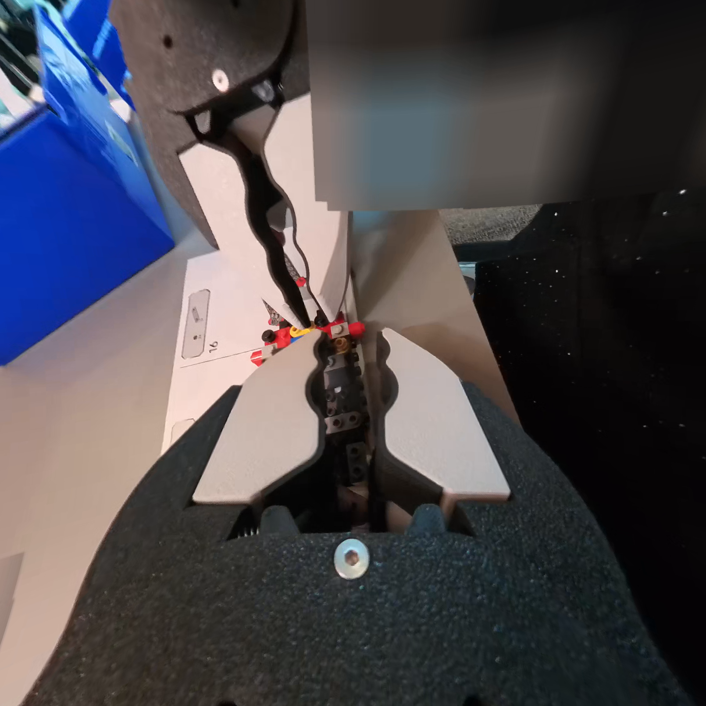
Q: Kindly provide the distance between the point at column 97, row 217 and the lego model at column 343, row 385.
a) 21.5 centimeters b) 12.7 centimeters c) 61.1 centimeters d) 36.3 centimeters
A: a
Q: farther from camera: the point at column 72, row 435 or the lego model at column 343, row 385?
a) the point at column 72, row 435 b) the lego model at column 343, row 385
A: a
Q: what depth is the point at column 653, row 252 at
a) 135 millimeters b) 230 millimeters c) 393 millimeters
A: a
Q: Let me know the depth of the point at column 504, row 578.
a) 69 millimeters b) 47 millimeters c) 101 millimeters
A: b
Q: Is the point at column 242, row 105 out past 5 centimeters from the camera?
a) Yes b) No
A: a
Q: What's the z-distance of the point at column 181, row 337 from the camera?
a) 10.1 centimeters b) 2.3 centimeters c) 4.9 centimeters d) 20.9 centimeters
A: d
